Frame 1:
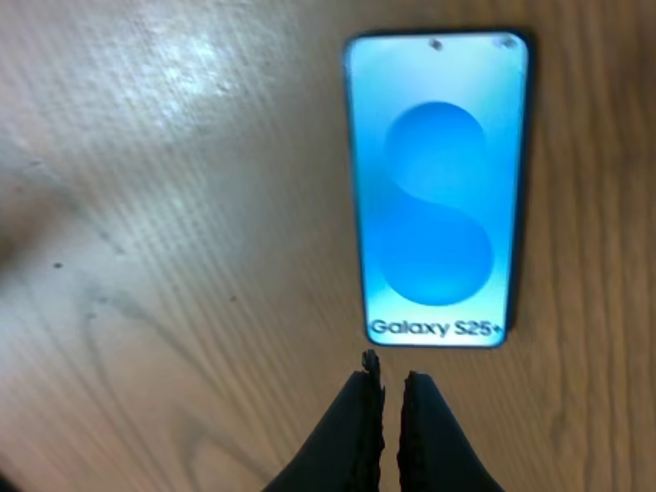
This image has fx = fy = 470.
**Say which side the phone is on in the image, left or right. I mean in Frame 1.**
right

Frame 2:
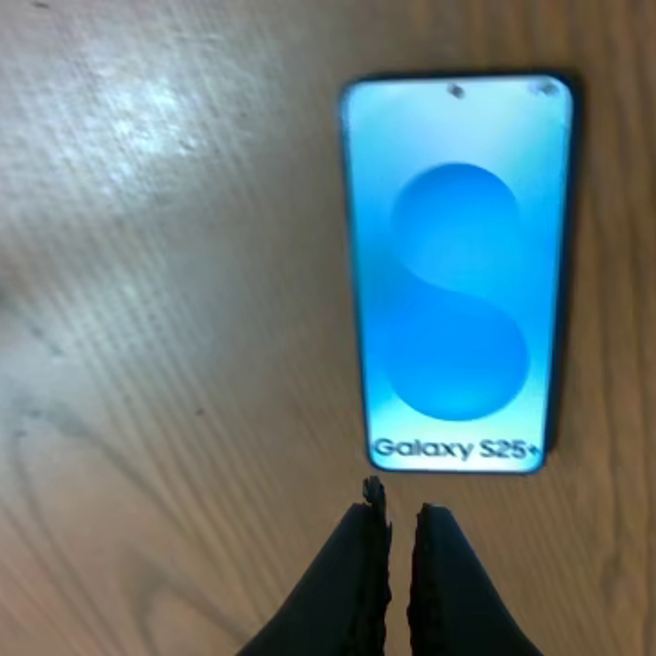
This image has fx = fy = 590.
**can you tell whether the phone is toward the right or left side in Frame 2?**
right

